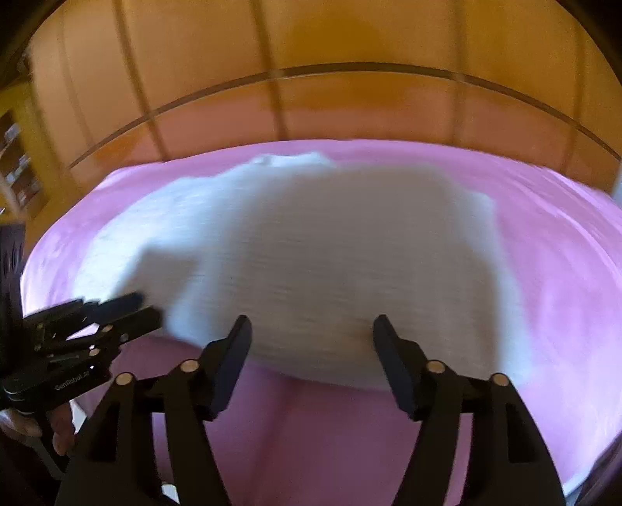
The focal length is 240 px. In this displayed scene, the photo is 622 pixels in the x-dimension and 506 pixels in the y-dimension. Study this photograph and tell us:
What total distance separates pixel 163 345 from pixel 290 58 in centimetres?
52.4

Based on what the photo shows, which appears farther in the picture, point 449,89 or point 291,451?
point 449,89

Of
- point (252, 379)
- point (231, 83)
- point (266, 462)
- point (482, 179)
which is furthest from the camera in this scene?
point (231, 83)

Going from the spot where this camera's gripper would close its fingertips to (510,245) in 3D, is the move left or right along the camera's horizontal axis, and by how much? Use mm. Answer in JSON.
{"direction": "right", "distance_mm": 213}

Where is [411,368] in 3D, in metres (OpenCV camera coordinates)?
(0.037, 0.040, 0.074)

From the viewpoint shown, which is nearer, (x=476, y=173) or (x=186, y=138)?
(x=476, y=173)

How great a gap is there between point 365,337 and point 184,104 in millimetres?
636

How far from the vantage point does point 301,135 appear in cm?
49.0

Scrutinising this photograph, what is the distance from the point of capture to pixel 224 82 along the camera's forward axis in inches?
15.89

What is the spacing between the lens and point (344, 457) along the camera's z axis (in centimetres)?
10.7

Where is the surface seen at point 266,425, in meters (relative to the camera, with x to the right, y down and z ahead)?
(-0.028, 0.110, 0.128)

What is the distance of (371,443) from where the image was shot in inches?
4.34

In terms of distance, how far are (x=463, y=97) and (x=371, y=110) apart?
0.693ft

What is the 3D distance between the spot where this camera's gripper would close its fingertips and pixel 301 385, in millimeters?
52

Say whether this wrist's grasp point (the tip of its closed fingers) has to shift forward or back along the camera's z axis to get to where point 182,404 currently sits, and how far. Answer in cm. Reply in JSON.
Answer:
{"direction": "back", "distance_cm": 7.5}

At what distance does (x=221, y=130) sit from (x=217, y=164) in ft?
0.486

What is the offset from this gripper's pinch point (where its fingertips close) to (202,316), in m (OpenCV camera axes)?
(-0.074, 0.003, 0.019)

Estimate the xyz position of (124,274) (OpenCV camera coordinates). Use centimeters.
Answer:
(-17.8, 1.5, 18.0)

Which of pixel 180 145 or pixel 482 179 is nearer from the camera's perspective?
pixel 482 179

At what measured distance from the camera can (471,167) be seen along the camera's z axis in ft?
1.089

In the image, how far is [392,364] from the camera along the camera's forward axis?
0.088 m

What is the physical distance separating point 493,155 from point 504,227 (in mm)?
340

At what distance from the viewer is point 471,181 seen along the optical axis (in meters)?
0.293

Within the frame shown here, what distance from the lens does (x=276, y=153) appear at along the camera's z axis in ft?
1.429

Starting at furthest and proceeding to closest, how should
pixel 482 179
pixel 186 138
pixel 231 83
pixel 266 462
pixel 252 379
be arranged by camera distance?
pixel 186 138 → pixel 231 83 → pixel 482 179 → pixel 252 379 → pixel 266 462

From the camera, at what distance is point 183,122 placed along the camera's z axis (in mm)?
485

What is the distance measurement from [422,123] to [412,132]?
0.032 meters
